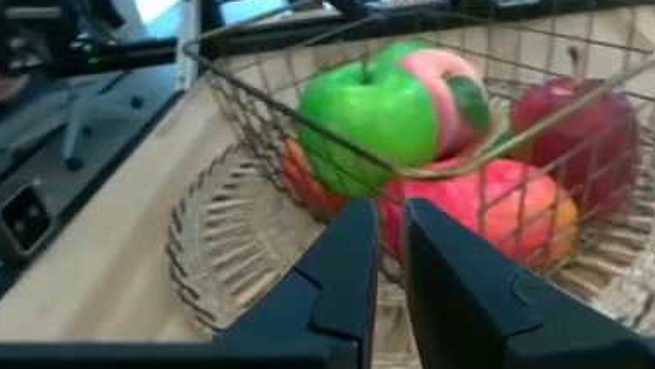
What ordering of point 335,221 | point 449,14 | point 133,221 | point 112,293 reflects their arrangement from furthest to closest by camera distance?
point 449,14
point 133,221
point 112,293
point 335,221

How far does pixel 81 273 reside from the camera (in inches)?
16.71

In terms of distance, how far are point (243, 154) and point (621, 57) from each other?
0.395 m

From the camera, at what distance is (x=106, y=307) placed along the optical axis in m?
0.385

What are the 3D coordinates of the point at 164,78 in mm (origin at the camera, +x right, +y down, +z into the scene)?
(-226, -148, 784)

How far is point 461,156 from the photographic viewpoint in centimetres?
36.2

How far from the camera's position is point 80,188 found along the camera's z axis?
1.785 ft

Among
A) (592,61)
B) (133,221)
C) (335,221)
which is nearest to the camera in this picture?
(335,221)

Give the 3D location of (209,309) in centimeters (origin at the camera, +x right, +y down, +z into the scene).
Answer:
(-7.3, 7.7, 36.1)

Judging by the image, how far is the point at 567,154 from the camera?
284 millimetres

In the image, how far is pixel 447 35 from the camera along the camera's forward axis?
0.720m

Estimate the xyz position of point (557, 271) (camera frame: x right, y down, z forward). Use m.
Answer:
(0.131, 0.049, 0.323)

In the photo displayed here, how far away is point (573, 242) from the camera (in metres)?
0.316

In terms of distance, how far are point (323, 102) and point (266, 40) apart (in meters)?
0.503

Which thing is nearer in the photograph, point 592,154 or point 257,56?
point 592,154

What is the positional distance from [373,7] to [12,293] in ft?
1.815

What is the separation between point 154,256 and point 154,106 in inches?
12.55

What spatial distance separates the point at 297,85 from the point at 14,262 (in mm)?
344

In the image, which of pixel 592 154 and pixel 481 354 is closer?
pixel 481 354

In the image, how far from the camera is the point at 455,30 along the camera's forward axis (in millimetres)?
735

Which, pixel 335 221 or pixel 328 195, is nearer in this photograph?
pixel 335 221

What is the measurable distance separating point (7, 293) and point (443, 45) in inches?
20.73

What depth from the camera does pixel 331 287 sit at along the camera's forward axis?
0.072 m
